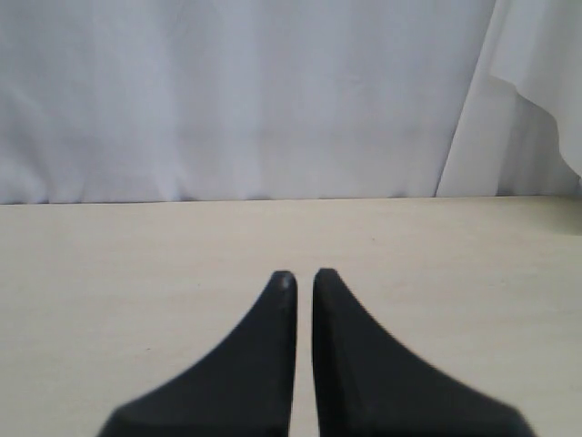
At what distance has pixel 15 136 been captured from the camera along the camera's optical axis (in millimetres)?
642

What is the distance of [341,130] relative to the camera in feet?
2.253

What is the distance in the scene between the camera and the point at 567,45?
61.5 centimetres

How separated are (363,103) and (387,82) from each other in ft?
0.149

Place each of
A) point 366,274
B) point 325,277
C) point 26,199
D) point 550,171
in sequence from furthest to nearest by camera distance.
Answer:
1. point 550,171
2. point 26,199
3. point 366,274
4. point 325,277

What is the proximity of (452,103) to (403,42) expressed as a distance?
0.408 feet

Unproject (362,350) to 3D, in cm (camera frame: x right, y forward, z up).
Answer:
(1.2, 7.6, -2.5)

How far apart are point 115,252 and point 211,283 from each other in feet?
0.471

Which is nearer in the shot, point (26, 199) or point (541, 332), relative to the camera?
point (541, 332)

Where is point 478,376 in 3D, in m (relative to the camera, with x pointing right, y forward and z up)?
(0.164, 0.393, -0.153)

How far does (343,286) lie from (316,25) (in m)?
0.574

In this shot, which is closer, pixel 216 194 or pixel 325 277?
pixel 325 277

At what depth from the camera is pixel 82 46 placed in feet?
1.960

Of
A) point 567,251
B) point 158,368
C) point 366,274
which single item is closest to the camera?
point 158,368

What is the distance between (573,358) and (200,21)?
1.869ft

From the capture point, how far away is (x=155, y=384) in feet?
1.226

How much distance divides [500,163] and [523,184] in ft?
0.206

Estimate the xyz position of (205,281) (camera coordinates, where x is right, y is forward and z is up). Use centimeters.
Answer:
(-9.7, 51.1, -9.2)

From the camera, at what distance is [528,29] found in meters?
0.623

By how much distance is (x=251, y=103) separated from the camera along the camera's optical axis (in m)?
0.653

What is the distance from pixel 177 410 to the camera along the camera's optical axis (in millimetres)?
55

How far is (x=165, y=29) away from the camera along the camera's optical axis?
59.9 cm

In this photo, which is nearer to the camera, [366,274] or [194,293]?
[194,293]
